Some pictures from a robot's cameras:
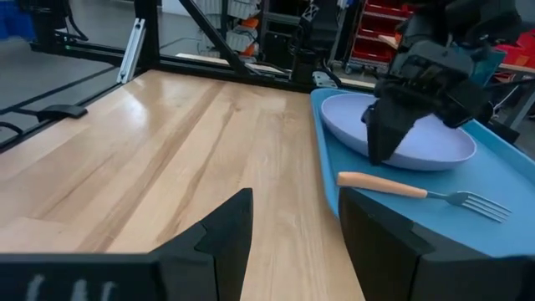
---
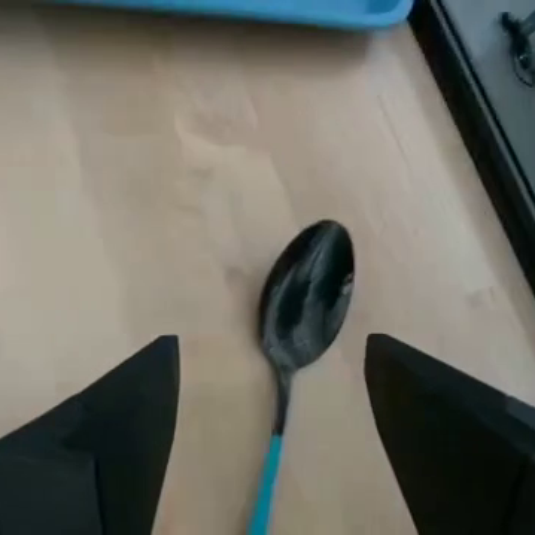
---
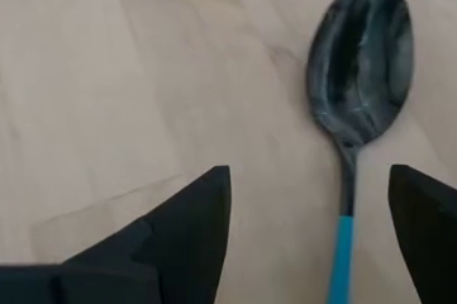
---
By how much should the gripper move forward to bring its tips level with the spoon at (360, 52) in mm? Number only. 42
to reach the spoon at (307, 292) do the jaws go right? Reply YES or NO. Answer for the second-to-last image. YES
